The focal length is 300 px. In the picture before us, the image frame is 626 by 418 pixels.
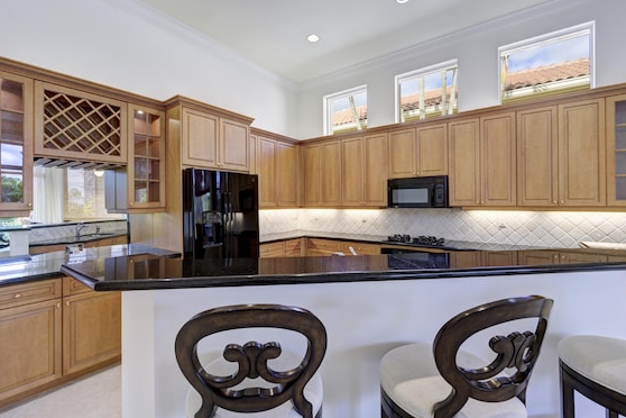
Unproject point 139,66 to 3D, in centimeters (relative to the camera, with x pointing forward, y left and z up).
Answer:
(316, 193, 158)

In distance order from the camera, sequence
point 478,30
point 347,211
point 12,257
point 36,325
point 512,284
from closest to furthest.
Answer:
point 512,284, point 36,325, point 12,257, point 478,30, point 347,211

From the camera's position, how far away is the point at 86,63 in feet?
9.02

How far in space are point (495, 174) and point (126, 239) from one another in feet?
14.6

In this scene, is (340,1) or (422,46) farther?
(422,46)

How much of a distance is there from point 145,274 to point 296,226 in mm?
4314

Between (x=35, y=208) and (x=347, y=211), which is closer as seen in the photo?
(x=35, y=208)

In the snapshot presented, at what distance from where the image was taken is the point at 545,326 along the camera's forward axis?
941mm

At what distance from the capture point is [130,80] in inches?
121

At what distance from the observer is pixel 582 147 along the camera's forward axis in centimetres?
304

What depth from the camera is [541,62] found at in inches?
138

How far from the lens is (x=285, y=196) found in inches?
188

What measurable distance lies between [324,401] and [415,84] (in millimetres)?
4209

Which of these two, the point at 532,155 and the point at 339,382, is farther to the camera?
the point at 532,155

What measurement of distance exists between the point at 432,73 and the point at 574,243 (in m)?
2.65

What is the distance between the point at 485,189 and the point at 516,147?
1.77 ft

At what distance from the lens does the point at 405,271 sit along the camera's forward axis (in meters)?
1.13

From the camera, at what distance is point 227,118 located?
3.50m

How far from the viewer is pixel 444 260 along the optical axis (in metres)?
1.39

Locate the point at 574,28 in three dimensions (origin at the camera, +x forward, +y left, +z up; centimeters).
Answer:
(328, -281, 195)

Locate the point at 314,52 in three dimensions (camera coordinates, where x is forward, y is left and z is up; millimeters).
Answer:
(4179, -15, 2242)

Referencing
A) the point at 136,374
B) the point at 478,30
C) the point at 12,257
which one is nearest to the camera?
the point at 136,374

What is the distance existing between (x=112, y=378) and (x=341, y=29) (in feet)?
14.2
